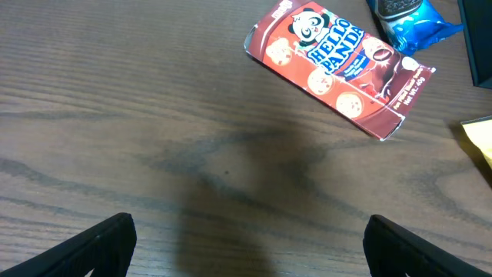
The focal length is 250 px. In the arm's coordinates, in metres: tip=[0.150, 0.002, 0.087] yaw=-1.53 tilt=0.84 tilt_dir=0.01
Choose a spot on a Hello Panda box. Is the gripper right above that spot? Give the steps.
Hello Panda box: at (349, 69)
Spot straight below the gripper: (241, 233)
Error right in the picture ≈ 0.082 m
Error up in the picture ≈ 0.122 m
Picture right, in the arm's axes = (cos(yaw), sin(yaw)) = (cos(-1.53), sin(-1.53)) = (0.041, -0.999)
Picture up, in the arm's axes = (-sin(yaw), cos(yaw)) = (0.999, 0.041)
Move = error right × picture right + error up × picture up = 0.082 × (0.041, -0.999) + 0.122 × (0.999, 0.041) = (0.125, -0.077) m
New position = tip + move = (0.150, 0.002) + (0.125, -0.077) = (0.275, -0.075) m
Distance to move = √(0.125² + (-0.077)²) = 0.147 m
Lined up (within 0.02 m)? 0.147 ≥ 0.02, so no
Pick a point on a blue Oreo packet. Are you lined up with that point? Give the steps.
Blue Oreo packet: at (416, 27)
Spot straight below the gripper: (241, 233)
Error right in the picture ≈ 0.153 m
Error up in the picture ≈ 0.175 m
Picture right, in the arm's axes = (cos(yaw), sin(yaw)) = (cos(-1.53), sin(-1.53)) = (0.041, -0.999)
Picture up, in the arm's axes = (-sin(yaw), cos(yaw)) = (0.999, 0.041)
Move = error right × picture right + error up × picture up = 0.153 × (0.041, -0.999) + 0.175 × (0.999, 0.041) = (0.181, -0.146) m
New position = tip + move = (0.150, 0.002) + (0.181, -0.146) = (0.331, -0.144) m
Distance to move = √(0.181² + (-0.146)²) = 0.233 m
Lined up (within 0.02 m)? 0.233 ≥ 0.02, so no
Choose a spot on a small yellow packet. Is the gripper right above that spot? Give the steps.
Small yellow packet: at (477, 127)
Spot straight below the gripper: (241, 233)
Error right in the picture ≈ 0.198 m
Error up in the picture ≈ 0.086 m
Picture right, in the arm's axes = (cos(yaw), sin(yaw)) = (cos(-1.53), sin(-1.53)) = (0.041, -0.999)
Picture up, in the arm's axes = (-sin(yaw), cos(yaw)) = (0.999, 0.041)
Move = error right × picture right + error up × picture up = 0.198 × (0.041, -0.999) + 0.086 × (0.999, 0.041) = (0.094, -0.194) m
New position = tip + move = (0.150, 0.002) + (0.094, -0.194) = (0.244, -0.192) m
Distance to move = √(0.094² + (-0.194)²) = 0.216 m
Lined up (within 0.02 m)? 0.216 ≥ 0.02, so no
